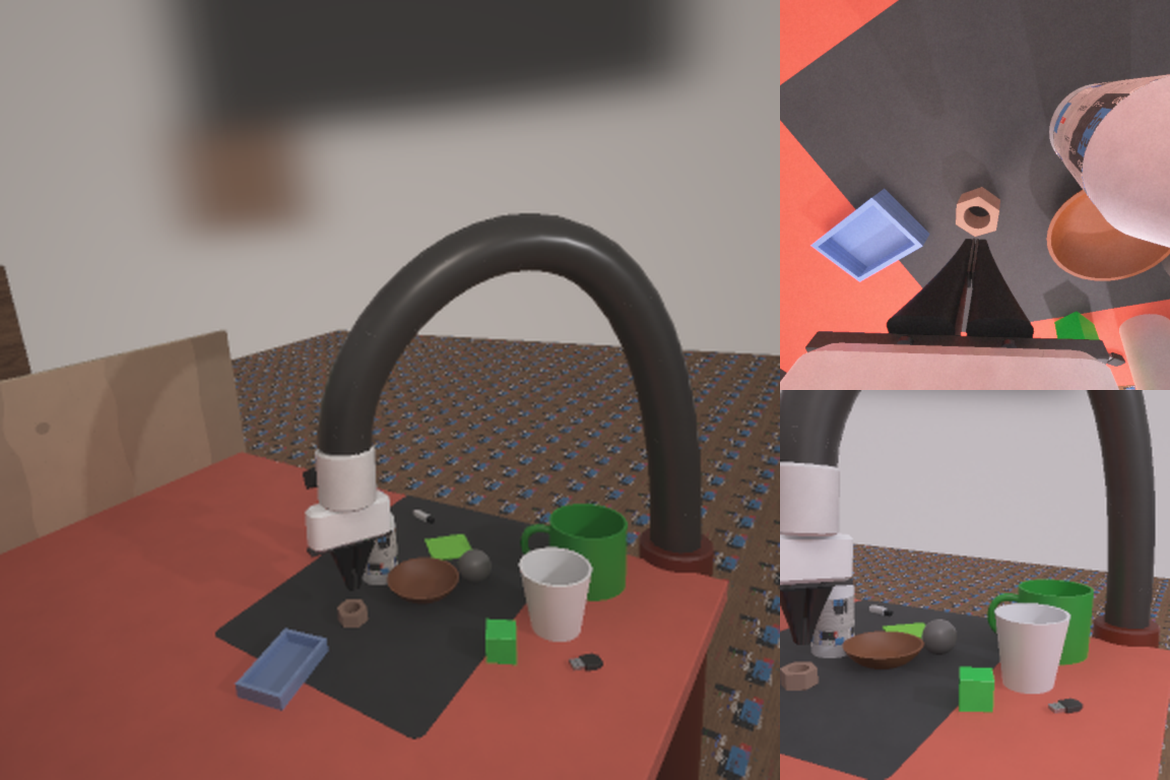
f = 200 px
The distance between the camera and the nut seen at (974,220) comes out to 0.16 metres.
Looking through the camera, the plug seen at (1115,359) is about 0.23 metres away.
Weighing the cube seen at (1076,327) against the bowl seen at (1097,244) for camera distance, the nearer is the bowl.
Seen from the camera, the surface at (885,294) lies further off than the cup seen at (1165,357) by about 0.09 metres.
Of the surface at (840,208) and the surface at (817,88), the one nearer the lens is the surface at (817,88).
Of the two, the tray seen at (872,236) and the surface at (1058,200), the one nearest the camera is the surface at (1058,200).
